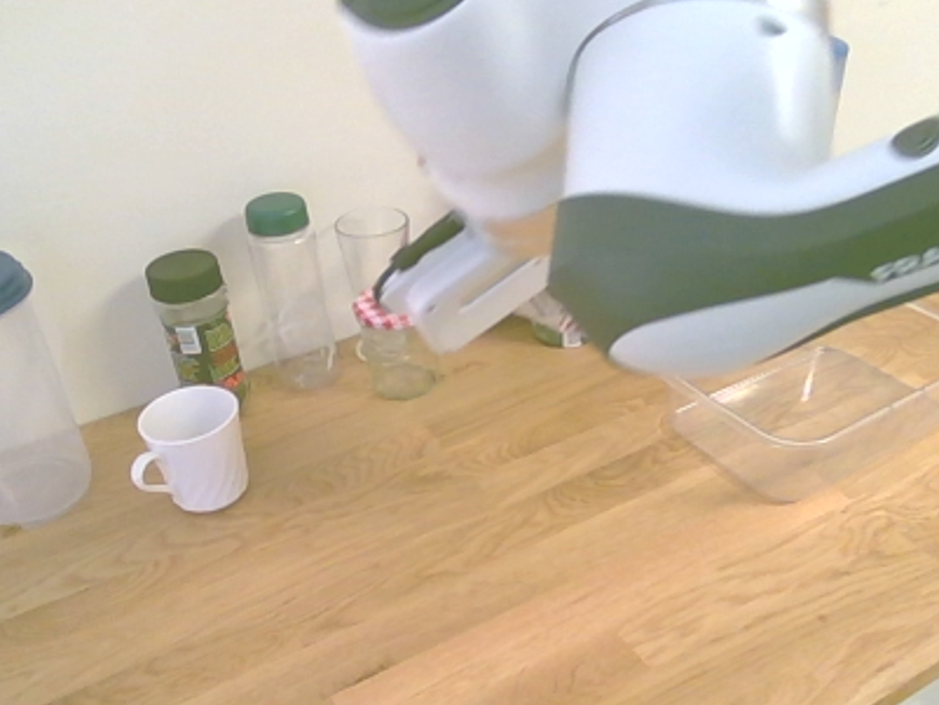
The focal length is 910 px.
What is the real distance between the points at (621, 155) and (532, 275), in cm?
20.6
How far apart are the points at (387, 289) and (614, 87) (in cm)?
19.1
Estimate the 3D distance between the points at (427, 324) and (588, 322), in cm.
18.4
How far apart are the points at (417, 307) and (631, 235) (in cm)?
20.7
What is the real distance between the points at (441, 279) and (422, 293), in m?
0.013
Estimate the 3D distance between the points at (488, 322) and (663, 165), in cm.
24.4
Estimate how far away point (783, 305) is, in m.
0.296
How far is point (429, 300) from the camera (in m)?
0.484
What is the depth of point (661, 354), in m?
0.325
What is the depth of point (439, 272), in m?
0.481
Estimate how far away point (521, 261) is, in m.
0.502
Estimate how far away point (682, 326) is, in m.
0.308
